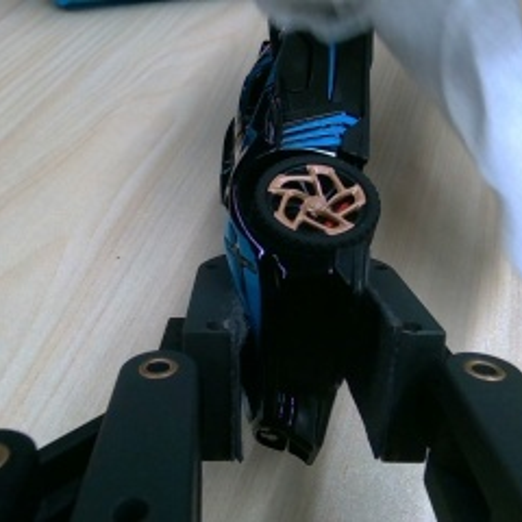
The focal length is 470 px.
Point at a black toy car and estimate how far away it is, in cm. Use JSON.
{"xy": [299, 196], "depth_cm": 7.2}
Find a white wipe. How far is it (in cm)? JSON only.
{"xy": [455, 40], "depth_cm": 10.4}
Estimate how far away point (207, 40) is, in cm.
23.5
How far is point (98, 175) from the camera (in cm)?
17.9
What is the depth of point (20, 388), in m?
0.13
